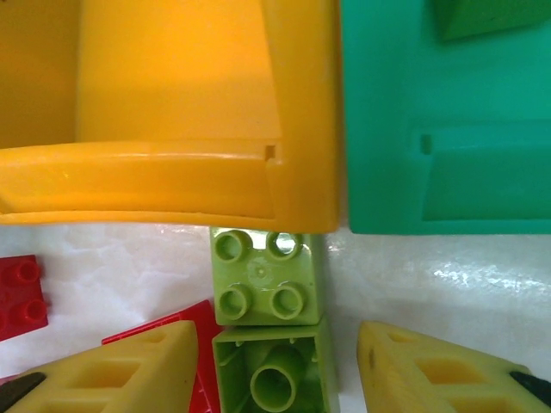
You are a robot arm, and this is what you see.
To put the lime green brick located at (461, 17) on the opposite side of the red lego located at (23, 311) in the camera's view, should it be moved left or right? left
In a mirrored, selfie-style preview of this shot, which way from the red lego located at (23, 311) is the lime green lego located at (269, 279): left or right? left
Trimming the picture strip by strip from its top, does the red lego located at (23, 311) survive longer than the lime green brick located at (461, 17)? yes
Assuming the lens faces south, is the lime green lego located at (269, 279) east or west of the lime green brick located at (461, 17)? east
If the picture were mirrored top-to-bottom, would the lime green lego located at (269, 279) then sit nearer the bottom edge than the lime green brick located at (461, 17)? no
